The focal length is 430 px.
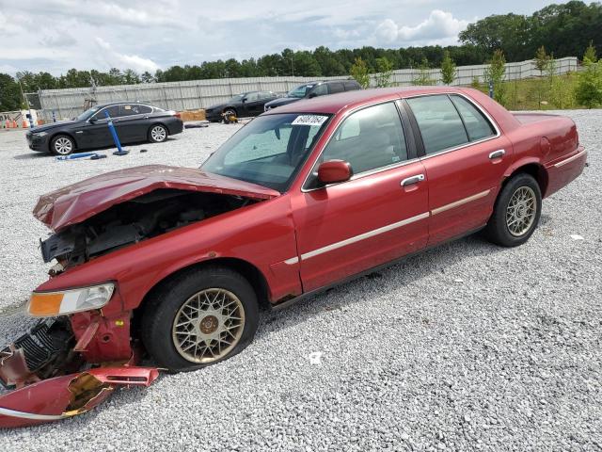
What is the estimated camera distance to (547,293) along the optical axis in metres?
3.41

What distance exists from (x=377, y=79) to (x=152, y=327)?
31.9 metres

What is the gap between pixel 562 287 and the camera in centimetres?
349

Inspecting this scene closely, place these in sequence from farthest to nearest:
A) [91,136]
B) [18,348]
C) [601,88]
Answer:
[601,88] > [91,136] > [18,348]

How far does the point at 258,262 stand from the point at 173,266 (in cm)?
56

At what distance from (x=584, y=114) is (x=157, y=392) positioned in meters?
16.4

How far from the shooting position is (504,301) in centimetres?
336

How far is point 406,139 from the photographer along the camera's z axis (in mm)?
3514

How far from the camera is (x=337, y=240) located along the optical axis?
3145mm

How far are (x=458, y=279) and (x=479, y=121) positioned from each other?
1.47 meters

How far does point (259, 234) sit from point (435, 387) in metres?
1.41

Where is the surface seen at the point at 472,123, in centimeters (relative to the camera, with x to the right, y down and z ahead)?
(157, -93, 394)

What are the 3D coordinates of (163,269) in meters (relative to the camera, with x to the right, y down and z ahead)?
(-0.82, 0.26, 2.57)

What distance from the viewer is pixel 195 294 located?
2699 mm

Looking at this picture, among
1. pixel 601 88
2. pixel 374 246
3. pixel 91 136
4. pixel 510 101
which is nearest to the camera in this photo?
pixel 374 246

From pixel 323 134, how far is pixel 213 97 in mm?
32632

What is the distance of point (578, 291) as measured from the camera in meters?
3.40

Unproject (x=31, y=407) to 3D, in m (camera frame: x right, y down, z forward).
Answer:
(-1.47, 0.99, 2.36)

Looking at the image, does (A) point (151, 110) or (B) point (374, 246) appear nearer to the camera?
(B) point (374, 246)

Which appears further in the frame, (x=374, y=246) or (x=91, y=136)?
(x=91, y=136)

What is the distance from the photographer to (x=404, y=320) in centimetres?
324

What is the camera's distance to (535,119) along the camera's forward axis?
4547 mm

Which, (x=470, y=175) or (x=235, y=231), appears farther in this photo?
(x=470, y=175)
